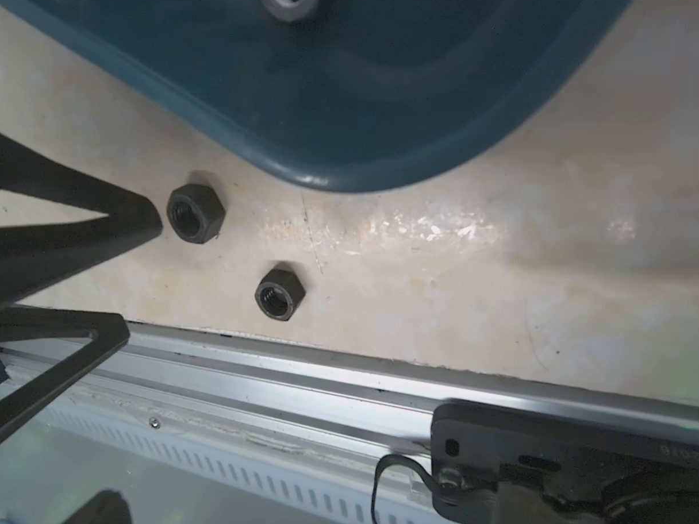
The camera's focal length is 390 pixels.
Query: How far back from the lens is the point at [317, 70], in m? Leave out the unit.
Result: 0.134
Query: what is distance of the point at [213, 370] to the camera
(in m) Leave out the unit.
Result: 0.247
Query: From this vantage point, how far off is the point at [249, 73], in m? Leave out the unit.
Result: 0.117
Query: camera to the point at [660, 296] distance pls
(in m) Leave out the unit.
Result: 0.141
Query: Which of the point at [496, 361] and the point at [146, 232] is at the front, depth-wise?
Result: point at [146, 232]
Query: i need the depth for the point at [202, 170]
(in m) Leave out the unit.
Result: 0.181
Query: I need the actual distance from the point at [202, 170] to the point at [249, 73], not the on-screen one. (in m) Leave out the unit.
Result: 0.076
